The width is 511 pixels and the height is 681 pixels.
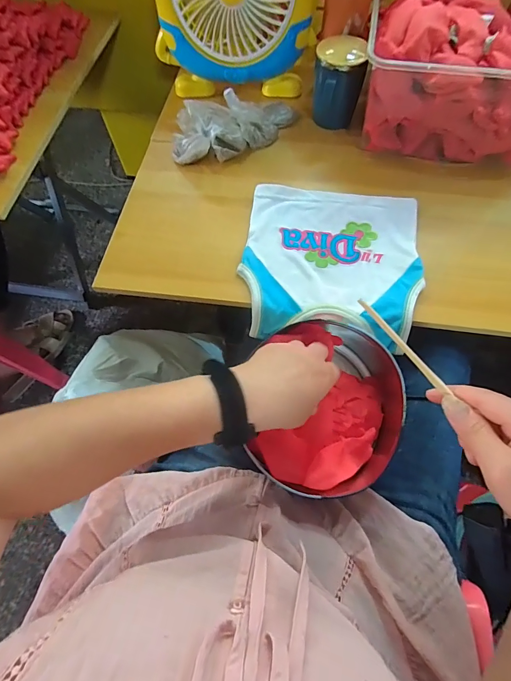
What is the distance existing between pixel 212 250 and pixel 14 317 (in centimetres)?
71.6

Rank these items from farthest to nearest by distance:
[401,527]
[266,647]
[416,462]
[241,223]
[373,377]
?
[241,223] → [373,377] → [416,462] → [401,527] → [266,647]

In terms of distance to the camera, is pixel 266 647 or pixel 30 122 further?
pixel 30 122

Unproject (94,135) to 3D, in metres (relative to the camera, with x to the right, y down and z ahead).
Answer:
(-0.604, -0.772, 1.322)

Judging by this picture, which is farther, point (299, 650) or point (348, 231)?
point (348, 231)

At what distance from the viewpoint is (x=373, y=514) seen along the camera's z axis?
0.392 m

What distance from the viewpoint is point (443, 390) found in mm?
301

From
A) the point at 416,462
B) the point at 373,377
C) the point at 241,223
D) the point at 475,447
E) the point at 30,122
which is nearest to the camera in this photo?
the point at 475,447

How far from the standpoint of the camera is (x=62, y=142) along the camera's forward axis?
4.408ft

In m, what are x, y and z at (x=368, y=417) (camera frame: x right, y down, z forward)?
(0.139, 0.094, 0.432)

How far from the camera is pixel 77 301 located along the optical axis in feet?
3.411

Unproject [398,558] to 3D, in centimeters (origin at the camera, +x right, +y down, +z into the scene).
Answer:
(14.5, 22.2, 35.7)

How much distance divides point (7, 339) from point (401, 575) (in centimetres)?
87.0

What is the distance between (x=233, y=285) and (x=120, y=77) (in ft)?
2.516

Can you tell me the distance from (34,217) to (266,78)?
92.0 centimetres

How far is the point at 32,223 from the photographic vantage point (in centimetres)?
114.3

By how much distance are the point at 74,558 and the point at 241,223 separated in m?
0.455

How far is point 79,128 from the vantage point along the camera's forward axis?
1326 millimetres

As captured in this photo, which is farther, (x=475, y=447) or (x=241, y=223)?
(x=241, y=223)

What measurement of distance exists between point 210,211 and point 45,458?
392 mm

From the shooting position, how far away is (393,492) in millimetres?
405

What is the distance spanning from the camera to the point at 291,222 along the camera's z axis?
50.4 cm

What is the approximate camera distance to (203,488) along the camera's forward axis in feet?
1.283
